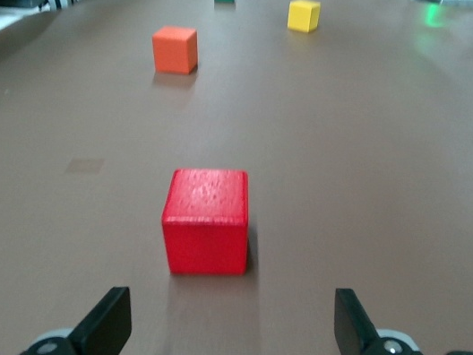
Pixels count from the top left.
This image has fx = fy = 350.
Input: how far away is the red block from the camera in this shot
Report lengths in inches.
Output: about 7.8 in
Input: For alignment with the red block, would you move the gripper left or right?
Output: left
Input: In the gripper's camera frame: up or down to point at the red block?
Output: up
